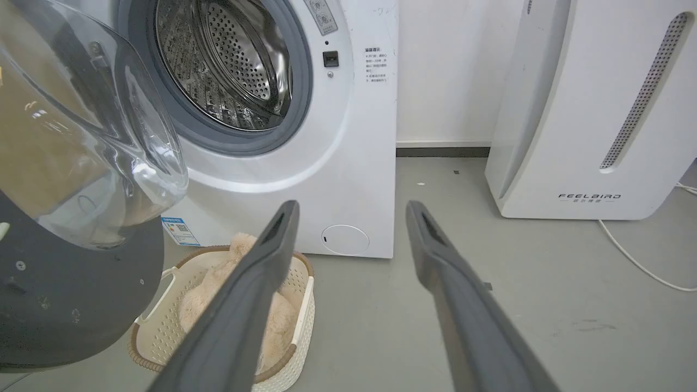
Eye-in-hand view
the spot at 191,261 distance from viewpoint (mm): 550
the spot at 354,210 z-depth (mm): 562
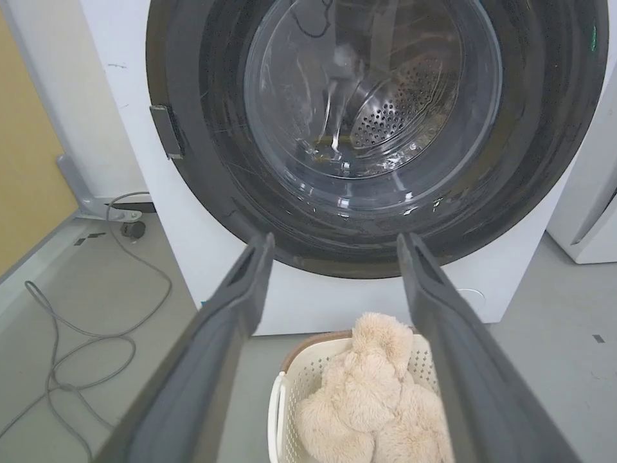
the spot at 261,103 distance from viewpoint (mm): 399
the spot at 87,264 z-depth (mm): 954
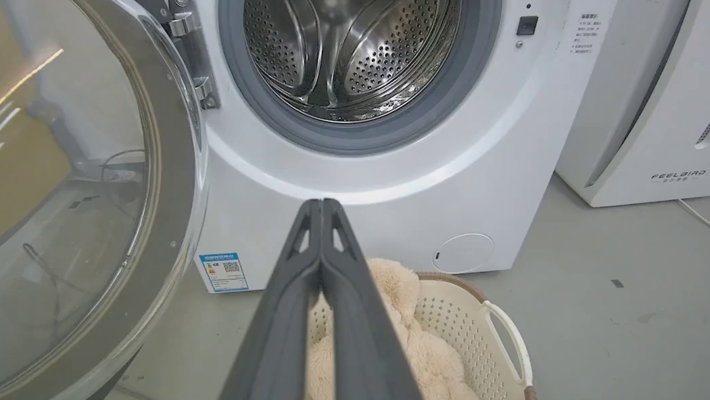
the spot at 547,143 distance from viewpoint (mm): 499
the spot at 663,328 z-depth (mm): 614
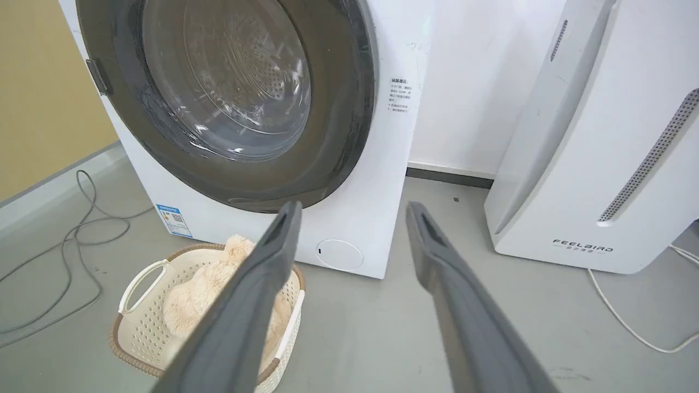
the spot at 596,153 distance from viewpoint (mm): 506
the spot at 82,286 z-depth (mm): 641
